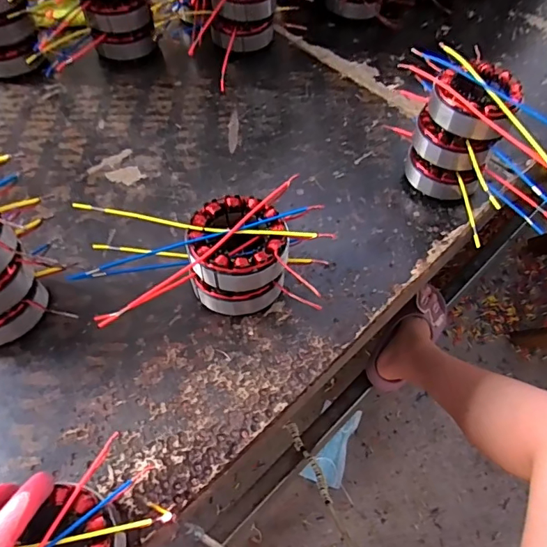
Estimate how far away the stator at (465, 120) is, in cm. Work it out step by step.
Edge pixels: (428, 99), (522, 99)
Actual size ≈ 9.4 cm
Size in pixels = 522 - 428 = 94 px
Focal length ≈ 450 px
Depth = focal length × actual size / size in pixels = 450 × 9.4 / 94 = 45.0 cm
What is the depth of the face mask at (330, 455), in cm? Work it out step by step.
Edge pixels: (362, 413), (303, 478)
Actual size ≈ 18.1 cm
Size in pixels = √((362 - 303)² + (478 - 413)²) = 88 px
Depth = focal length × actual size / size in pixels = 450 × 18.1 / 88 = 92.6 cm
